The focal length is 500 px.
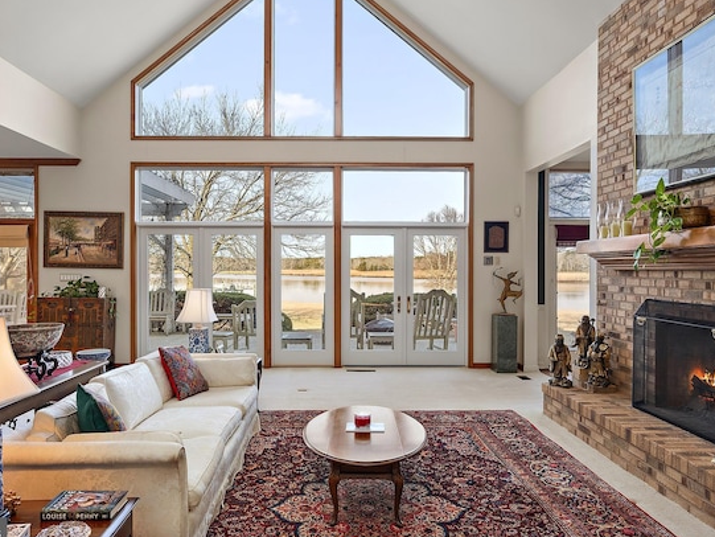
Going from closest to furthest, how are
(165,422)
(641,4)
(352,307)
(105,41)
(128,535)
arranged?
(128,535) < (165,422) < (641,4) < (105,41) < (352,307)

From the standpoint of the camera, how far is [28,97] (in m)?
5.31

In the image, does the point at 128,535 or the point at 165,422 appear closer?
the point at 128,535

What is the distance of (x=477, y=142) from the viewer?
22.6 ft

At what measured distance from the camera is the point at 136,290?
658cm

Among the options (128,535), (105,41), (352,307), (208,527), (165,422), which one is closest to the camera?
(128,535)

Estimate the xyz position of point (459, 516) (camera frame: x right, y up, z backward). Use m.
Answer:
(0.56, -1.36, -2.81)

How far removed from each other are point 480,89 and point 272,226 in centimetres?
338

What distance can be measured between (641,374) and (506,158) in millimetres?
3754

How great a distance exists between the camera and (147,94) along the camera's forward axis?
6761 millimetres

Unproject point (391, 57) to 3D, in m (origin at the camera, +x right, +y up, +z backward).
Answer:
(0.47, 2.89, -6.92)

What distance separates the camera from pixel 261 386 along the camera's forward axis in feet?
18.6

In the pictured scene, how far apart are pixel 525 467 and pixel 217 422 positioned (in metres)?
2.09

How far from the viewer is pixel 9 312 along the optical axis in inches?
262

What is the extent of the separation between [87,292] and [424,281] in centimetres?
445

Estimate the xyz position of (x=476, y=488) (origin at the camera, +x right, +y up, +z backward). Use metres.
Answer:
(0.73, -1.36, -3.16)

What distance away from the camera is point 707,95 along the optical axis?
3.38 metres

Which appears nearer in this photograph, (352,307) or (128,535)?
(128,535)

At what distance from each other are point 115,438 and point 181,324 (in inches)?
182

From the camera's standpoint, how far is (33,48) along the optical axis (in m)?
4.99

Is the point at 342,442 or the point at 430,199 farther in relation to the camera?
the point at 430,199

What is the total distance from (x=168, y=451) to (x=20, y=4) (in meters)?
4.48

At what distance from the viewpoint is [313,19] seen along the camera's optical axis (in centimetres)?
686
